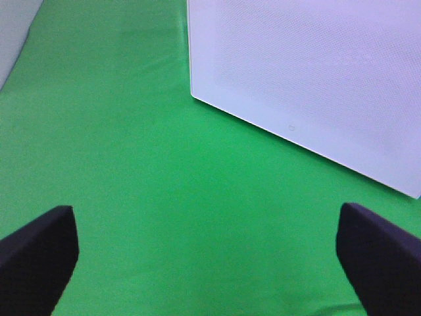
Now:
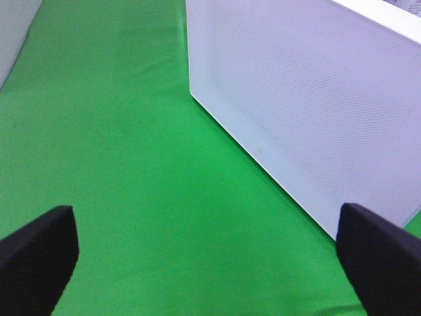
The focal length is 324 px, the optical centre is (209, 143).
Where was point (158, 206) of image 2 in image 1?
[158, 205]
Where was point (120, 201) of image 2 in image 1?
[120, 201]
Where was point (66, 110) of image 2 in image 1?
[66, 110]
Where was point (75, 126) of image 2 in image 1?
[75, 125]
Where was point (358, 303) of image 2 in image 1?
[358, 303]
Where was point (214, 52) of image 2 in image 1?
[213, 51]
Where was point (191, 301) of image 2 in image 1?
[191, 300]
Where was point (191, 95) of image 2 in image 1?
[192, 95]
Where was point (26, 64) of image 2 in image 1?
[26, 64]
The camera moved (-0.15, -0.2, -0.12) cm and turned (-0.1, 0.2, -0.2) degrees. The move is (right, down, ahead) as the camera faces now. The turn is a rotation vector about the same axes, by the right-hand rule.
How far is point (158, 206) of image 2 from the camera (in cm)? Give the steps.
Match in image 1: (158, 205)
Lens distortion: small
Without the rotation = (158, 205) rotated by (0.1, -0.2, 0.2) degrees = (157, 204)
Shift in y = 204 - 206 = -2 px, too small to triangulate
Depth by eye ≈ 40.5 cm
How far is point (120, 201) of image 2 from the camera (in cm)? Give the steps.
Match in image 1: (120, 201)
Lens distortion: small
Without the rotation = (120, 201) rotated by (0.1, -0.2, 0.2) degrees = (119, 200)
Shift in x = 119 - 120 = -1 px, too small to triangulate
Depth by eye ≈ 41.0 cm
